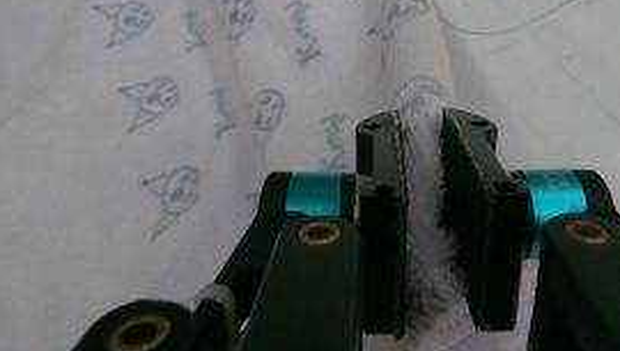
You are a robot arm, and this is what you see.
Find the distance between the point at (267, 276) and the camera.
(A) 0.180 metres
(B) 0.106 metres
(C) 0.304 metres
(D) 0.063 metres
(D)
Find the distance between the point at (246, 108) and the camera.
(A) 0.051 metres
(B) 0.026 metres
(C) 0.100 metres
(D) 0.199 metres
(D)
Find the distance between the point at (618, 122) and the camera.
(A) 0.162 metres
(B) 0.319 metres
(A)
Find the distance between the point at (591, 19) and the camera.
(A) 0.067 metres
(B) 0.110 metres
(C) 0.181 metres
(C)
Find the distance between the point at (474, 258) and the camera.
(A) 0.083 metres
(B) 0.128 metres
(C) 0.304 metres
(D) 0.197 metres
(A)
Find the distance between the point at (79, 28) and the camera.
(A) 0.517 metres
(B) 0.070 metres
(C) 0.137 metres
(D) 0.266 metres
(D)
